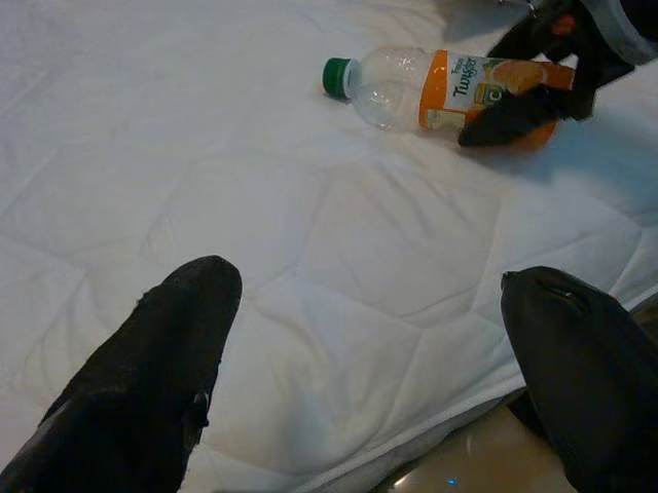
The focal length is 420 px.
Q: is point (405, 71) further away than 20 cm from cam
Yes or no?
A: yes
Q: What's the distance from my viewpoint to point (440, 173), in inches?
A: Estimated at 12.1 in.
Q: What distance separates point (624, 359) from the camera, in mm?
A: 66 mm.
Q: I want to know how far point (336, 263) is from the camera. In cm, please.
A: Looks like 28.5 cm.
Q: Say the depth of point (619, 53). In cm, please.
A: About 23.1 cm from the camera.
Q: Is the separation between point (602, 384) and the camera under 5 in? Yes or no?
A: yes
